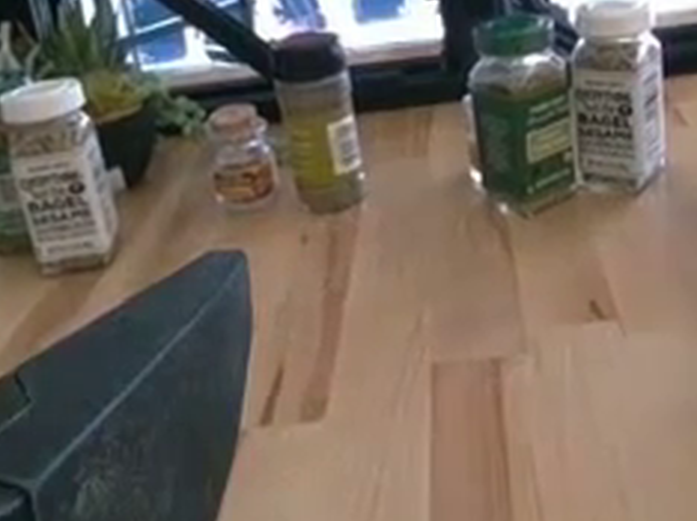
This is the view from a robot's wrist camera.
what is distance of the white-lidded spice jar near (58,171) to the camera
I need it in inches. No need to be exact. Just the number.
22
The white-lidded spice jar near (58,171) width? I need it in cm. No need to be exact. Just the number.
5
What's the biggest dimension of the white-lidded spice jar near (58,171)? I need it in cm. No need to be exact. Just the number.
11
